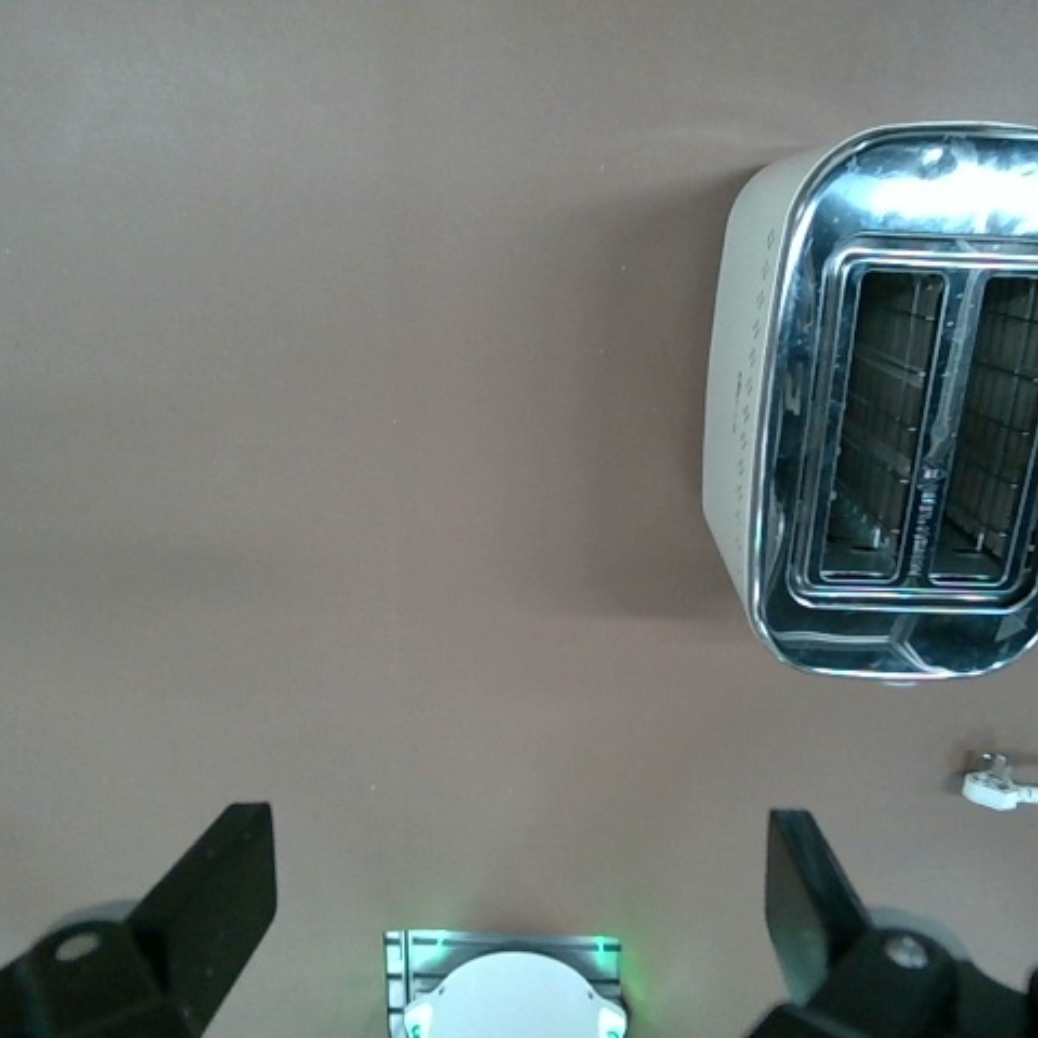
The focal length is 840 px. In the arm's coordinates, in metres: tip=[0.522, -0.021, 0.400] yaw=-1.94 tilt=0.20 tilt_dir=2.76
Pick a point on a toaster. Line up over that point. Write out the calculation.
Toaster: pixel (924, 433)
Where the gripper would land: (561, 422)
Offset right in the image ≈ 0.169 m
Offset up in the image ≈ 0.027 m
Image right, in the arm's axes = (cos(yaw), sin(yaw)) = (cos(-1.94), sin(-1.94)) = (-0.361, -0.933)
Image up, in the arm's axes = (-sin(yaw), cos(yaw)) = (0.933, -0.361)
Move = offset right * image right + offset up * image up = 0.169 * (-0.361, -0.933) + 0.027 * (0.933, -0.361) = (-0.036, -0.167) m
Goal = tip + move = (0.522, -0.021) + (-0.036, -0.167) = (0.486, -0.188) m
Distance to move = sqrt((-0.036)^2 + (-0.167)^2) = 0.171 m
Lined up before moving (within 0.02 m)? 0.171 >= 0.02, so no
